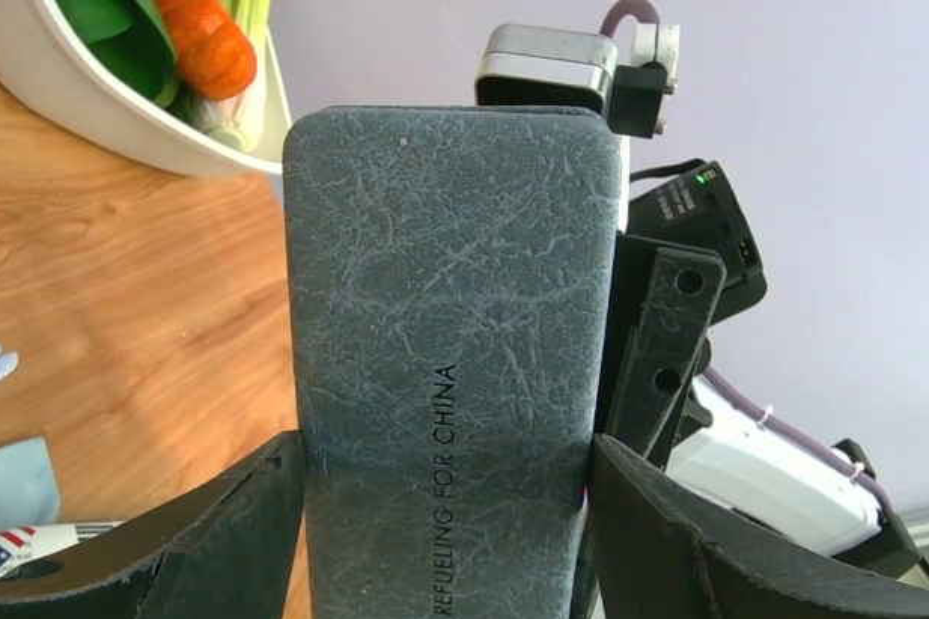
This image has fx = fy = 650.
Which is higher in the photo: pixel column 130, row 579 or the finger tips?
the finger tips

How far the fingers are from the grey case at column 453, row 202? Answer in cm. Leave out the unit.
5.6

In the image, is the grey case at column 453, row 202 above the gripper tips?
yes

